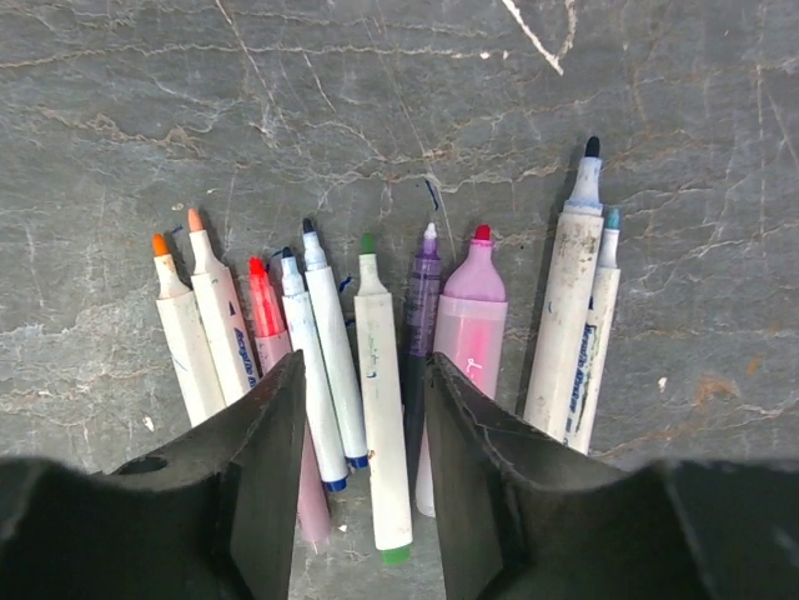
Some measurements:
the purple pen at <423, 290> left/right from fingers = Right 1.9 centimeters.
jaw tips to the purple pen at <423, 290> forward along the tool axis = 3.8 centimeters.
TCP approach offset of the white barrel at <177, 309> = 2.5 centimeters.
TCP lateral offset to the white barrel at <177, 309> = Left 6.0 centimeters.
